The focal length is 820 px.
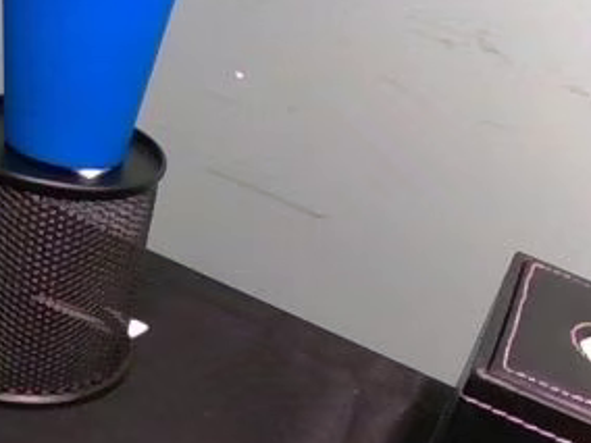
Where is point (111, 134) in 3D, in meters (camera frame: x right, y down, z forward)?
(-0.066, -0.031, 0.304)

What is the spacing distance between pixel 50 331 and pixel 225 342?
4.51 inches

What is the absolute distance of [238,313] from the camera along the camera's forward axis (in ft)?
1.439

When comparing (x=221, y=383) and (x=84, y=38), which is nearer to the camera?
(x=84, y=38)

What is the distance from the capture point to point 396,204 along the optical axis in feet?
2.273

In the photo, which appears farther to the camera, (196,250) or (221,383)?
(196,250)

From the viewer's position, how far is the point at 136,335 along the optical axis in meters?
0.394

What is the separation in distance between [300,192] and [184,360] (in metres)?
0.356

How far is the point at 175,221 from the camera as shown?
0.782 m

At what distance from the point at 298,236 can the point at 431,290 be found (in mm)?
128

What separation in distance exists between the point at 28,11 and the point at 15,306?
0.340ft

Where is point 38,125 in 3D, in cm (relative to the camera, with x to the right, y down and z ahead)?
(-8.9, -3.3, 29.7)

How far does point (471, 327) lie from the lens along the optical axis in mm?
698

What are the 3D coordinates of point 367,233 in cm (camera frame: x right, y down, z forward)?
(6.2, 1.2, 71.0)

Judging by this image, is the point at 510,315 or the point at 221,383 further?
the point at 221,383

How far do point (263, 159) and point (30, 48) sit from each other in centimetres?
44.7

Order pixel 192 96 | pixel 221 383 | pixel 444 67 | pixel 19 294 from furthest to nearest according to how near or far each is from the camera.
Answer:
pixel 192 96 → pixel 444 67 → pixel 221 383 → pixel 19 294

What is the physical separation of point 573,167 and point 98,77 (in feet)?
1.447

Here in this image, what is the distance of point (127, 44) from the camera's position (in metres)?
0.287

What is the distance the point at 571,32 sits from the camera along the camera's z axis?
1.991ft

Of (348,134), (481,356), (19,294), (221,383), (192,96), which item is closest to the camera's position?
(481,356)

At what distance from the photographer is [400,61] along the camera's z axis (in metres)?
0.661

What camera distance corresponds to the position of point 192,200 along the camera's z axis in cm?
76.8
